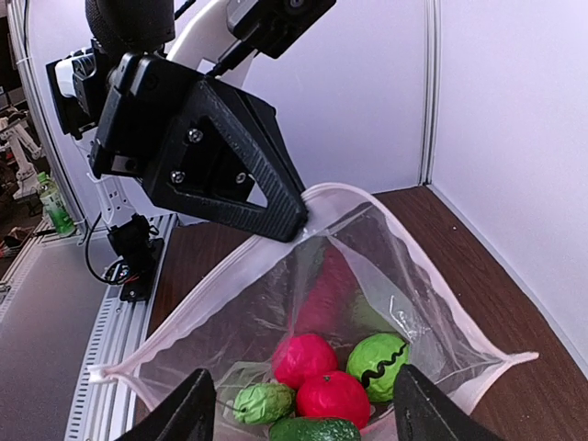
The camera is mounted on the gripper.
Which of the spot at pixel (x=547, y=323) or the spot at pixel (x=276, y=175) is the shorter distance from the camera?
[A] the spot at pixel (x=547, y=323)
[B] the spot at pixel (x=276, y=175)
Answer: [B]
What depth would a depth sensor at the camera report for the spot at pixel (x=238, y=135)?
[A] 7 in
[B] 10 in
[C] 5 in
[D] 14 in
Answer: [C]
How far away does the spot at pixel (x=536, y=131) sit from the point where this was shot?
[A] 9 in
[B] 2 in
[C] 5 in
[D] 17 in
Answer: [D]
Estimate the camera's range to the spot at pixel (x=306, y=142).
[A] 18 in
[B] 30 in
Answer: [B]
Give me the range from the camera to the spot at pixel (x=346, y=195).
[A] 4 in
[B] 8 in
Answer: [A]
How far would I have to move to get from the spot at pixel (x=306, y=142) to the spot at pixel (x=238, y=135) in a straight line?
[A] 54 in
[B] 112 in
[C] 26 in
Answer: [C]
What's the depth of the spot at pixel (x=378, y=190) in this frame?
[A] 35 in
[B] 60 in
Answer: [A]
